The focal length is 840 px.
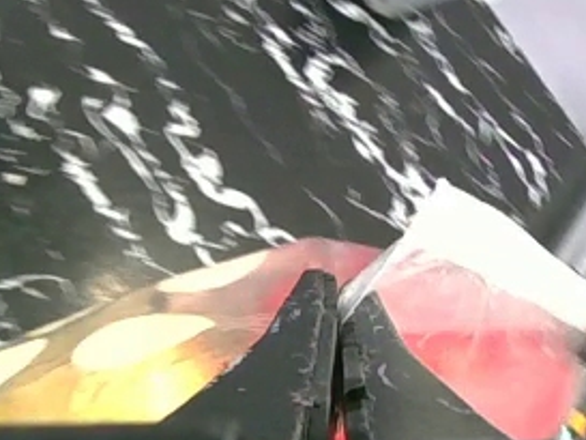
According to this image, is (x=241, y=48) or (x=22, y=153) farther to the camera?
(x=241, y=48)

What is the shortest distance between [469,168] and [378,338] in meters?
0.60

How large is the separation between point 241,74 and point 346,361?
1.626 ft

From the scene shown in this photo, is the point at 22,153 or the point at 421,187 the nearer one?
the point at 22,153

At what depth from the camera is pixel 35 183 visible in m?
0.47

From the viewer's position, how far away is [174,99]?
0.54 m

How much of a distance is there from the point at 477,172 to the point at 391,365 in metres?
0.62

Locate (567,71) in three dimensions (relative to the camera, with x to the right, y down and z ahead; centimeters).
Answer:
(28.5, -15.3, 84.2)

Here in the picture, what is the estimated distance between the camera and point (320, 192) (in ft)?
1.94

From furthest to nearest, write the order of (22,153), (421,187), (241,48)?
(421,187) > (241,48) > (22,153)

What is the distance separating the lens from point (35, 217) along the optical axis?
46.5 cm

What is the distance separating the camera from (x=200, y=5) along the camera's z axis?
0.58 metres

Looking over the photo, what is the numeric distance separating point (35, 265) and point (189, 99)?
0.16 meters

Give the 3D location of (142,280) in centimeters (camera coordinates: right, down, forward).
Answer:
(-8.5, 3.4, 48.9)

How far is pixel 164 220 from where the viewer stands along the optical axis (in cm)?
51.0

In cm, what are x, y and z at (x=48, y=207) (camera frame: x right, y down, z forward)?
(-13.4, -0.8, 47.1)

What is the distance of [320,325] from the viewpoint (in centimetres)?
11.8

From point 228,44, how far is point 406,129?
0.539 ft

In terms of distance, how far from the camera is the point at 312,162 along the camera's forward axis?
0.59 m

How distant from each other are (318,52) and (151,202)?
0.663ft

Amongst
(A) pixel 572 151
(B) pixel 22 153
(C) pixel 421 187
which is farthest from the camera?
(A) pixel 572 151

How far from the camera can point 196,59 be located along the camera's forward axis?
22.32 inches
